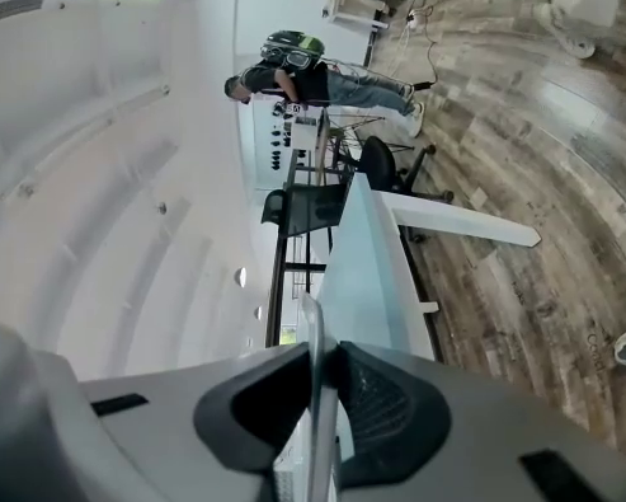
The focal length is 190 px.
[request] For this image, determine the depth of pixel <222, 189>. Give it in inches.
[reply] 164.0 in.
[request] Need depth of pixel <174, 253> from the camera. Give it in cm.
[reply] 368.4 cm.
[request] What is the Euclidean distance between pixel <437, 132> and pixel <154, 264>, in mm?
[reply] I get 4539 mm.
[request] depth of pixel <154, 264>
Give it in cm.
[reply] Depth: 312.5 cm.
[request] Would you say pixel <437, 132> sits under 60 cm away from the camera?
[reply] No.
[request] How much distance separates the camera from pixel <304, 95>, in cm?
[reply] 119.8 cm or so.
